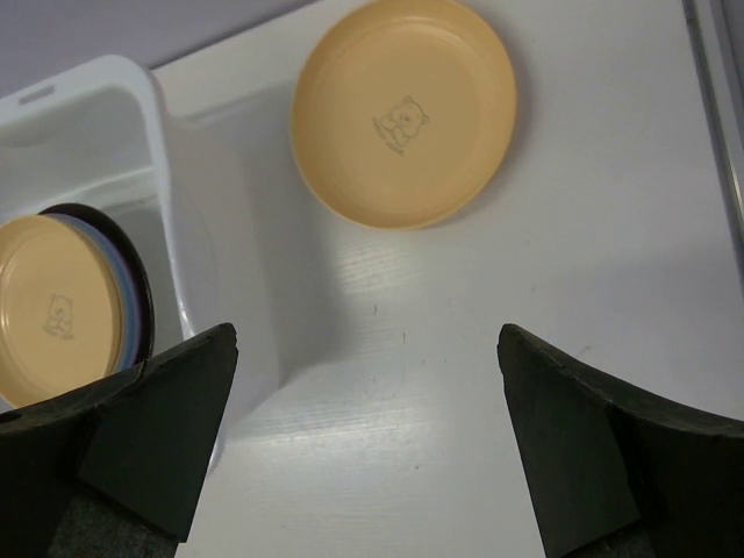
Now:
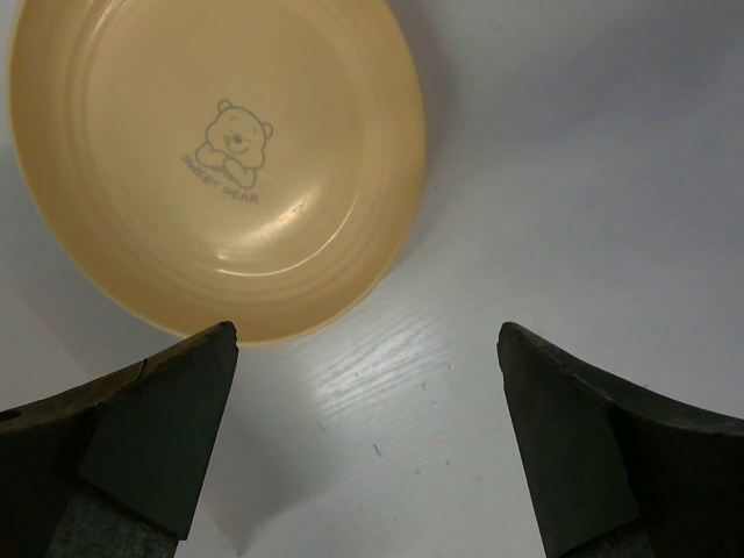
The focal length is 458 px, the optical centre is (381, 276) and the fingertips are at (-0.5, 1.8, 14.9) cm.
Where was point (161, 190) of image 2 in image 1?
[352, 131]
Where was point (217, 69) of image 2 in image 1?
[413, 80]
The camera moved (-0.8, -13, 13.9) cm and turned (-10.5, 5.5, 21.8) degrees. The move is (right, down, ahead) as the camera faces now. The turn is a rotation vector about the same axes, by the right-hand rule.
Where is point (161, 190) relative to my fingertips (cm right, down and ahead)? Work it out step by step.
Same point in image 1: (352, 131)
Lens distortion: small
With the camera's turn undone = (352, 131) rotated by (10.5, -5.5, -21.8) degrees = (231, 63)
Disparity in y = 63 - 190 = -127 px
Pixels from centre = 63 - 276 = -213 px
Depth = (focal length * move down - pixels from centre * move ahead) / disparity = (458 * (-13) - (-213) * 13.9) / (-127) = (-5954 - (-2960.7)) / (-127) = -2993.3 / (-127) = 23.6 cm
Right of the camera = (x - centre x) * depth / focal length = (161 - 381) * 23.6 / 458 = -11.3 cm
Down from the camera = (y - centre y) * depth / focal length = (190 - 276) * 23.6 / 458 = -4.4 cm
Offset = (right, down, depth) - fingertips = (-11.3, -4.4, 23.6) - (-0.5, 1.8, 14.9) = (-10.8, -6.2, 8.7) cm
Would closing now pinch that exact spot? no
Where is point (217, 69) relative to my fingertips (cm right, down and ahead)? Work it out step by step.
Same point in image 1: (413, 80)
Lens distortion: small
With the camera's turn undone = (413, 80) rotated by (10.5, -5.5, -21.8) degrees = (271, -18)
Disparity in y = -18 - 69 = -87 px
Pixels from centre = -18 - 276 = -294 px
Depth = (focal length * move down - pixels from centre * move ahead) / disparity = (458 * (-13) - (-294) * 13.9) / (-87) = (-5954 - (-4086.6)) / (-87) = -1867.4 / (-87) = 21.5 cm
Right of the camera = (x - centre x) * depth / focal length = (217 - 381) * 21.5 / 458 = -7.7 cm
Down from the camera = (y - centre y) * depth / focal length = (69 - 276) * 21.5 / 458 = -9.7 cm
Offset = (right, down, depth) - fingertips = (-7.7, -9.7, 21.5) - (-0.5, 1.8, 14.9) = (-7.2, -11.5, 6.6) cm
Would closing now pinch that exact spot? no
